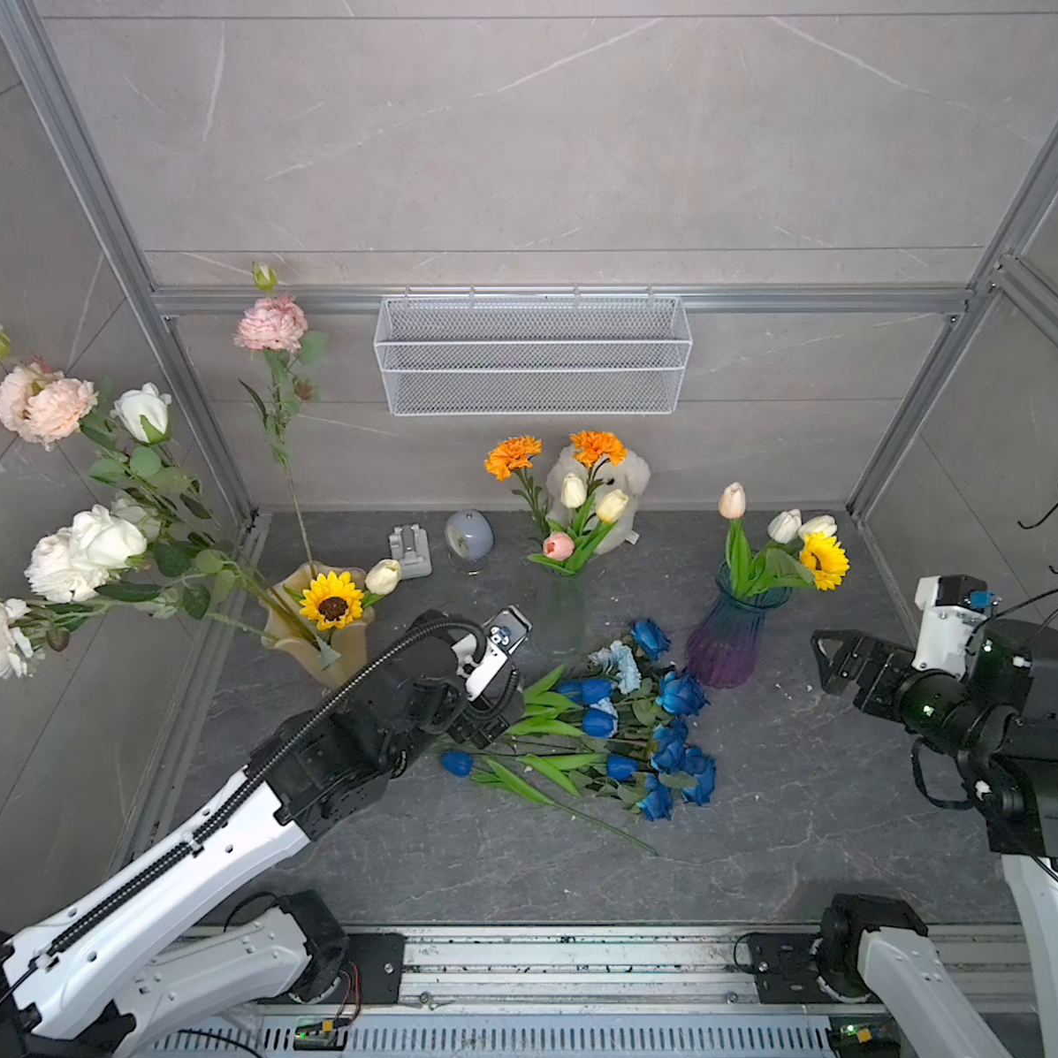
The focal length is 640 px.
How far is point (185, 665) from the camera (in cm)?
108.4
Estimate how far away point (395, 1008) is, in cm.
73.1
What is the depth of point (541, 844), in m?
0.85
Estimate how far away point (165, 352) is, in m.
0.97
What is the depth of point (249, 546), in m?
1.22
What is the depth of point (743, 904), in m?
0.80
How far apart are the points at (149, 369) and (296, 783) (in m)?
0.79
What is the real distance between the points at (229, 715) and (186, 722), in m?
0.07
